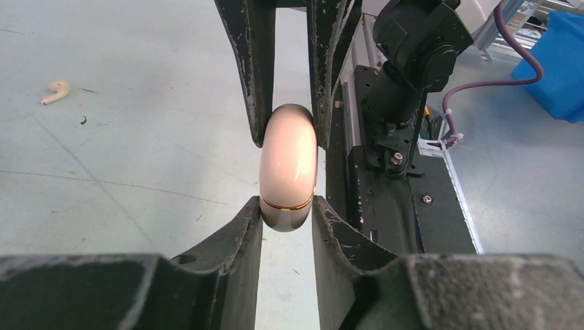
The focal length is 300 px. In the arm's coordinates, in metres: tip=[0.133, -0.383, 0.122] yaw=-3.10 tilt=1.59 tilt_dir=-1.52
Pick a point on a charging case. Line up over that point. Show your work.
Charging case: at (287, 168)
Where the gripper would land: (289, 200)
Offset right in the picture ≈ -0.008 m
Offset up in the picture ≈ -0.014 m (measured parallel to the ground, though from here the point appears above the landing spot)
Picture right, in the arm's axes = (cos(yaw), sin(yaw)) = (cos(-3.10), sin(-3.10)) = (-0.999, -0.042)
Picture up, in the arm's axes = (-sin(yaw), cos(yaw)) = (0.042, -0.999)
Move = offset right × picture right + offset up × picture up = -0.008 × (-0.999, -0.042) + (-0.014) × (0.042, -0.999) = (0.007, 0.014) m
Target = tip + move = (0.133, -0.383) + (0.007, 0.014) = (0.140, -0.369) m
Distance to move = √(0.007² + 0.014²) = 0.016 m
Lined up before moving (within 0.02 m)? 0.016 < 0.02, so yes
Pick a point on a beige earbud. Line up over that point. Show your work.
Beige earbud: at (58, 89)
Where the gripper would land: (289, 200)
Offset right in the picture ≈ -0.229 m
Offset up in the picture ≈ 0.179 m
Picture right, in the arm's axes = (cos(yaw), sin(yaw)) = (cos(-3.10), sin(-3.10)) = (-0.999, -0.042)
Picture up, in the arm's axes = (-sin(yaw), cos(yaw)) = (0.042, -0.999)
Move = offset right × picture right + offset up × picture up = -0.229 × (-0.999, -0.042) + 0.179 × (0.042, -0.999) = (0.236, -0.169) m
Target = tip + move = (0.133, -0.383) + (0.236, -0.169) = (0.369, -0.552) m
Distance to move = √(0.236² + (-0.169)²) = 0.290 m
Lined up before moving (within 0.02 m)? 0.290 ≥ 0.02, so no
